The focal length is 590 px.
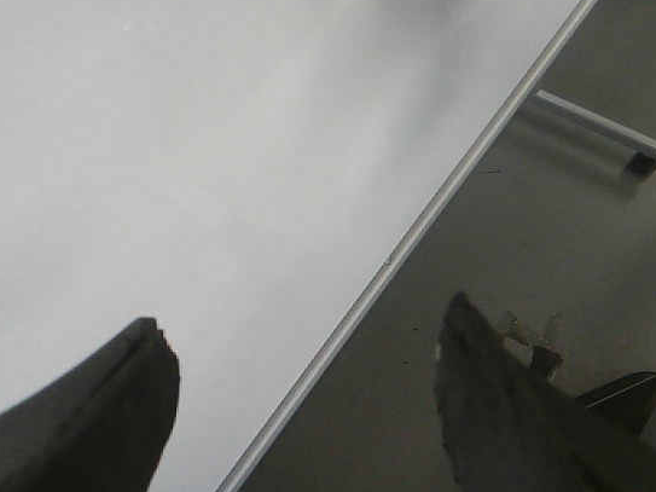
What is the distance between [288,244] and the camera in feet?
1.455

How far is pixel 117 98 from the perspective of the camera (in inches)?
13.59

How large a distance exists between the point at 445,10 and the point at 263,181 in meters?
0.209

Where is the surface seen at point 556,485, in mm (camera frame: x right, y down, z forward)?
(28, 30, 77)

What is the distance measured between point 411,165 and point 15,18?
1.014ft

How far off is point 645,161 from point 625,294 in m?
0.294

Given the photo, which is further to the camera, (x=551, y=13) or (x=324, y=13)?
(x=551, y=13)

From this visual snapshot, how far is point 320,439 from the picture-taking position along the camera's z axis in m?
1.145

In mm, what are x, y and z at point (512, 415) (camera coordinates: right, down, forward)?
(27, 25, 90)

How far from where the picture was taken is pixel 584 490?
0.233ft

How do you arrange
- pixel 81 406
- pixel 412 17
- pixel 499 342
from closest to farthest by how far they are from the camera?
pixel 81 406 → pixel 499 342 → pixel 412 17

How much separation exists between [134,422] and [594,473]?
0.069m

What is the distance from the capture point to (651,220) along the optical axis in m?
1.202

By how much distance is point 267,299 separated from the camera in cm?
44.4

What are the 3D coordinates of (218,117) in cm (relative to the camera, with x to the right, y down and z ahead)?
(-7.2, -8.4, 38.6)

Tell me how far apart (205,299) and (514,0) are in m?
0.370

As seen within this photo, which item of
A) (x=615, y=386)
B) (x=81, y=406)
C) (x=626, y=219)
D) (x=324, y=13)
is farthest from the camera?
(x=626, y=219)

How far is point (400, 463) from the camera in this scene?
43.60 inches

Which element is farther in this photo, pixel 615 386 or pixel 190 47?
pixel 615 386

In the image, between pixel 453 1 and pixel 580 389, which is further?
pixel 580 389

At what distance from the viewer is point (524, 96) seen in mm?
552

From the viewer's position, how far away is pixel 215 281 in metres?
0.413

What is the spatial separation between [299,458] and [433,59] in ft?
2.850
